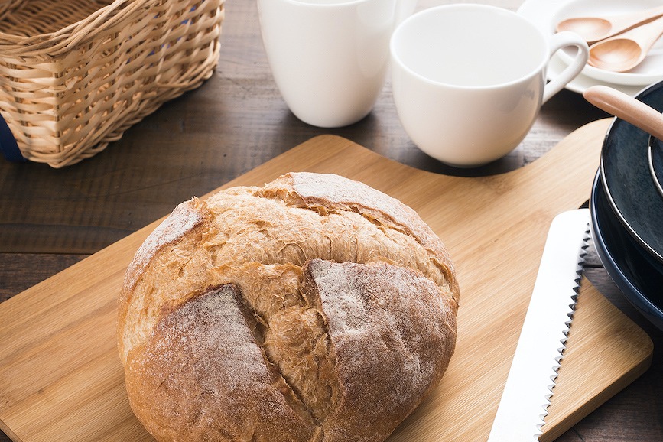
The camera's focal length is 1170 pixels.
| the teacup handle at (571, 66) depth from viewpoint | 728 mm |
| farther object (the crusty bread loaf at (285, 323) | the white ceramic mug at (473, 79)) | The white ceramic mug |
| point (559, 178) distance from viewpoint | 728 mm |
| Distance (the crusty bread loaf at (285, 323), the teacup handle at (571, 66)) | 273 mm |
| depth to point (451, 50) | 745 mm |
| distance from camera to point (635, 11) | 821 mm |
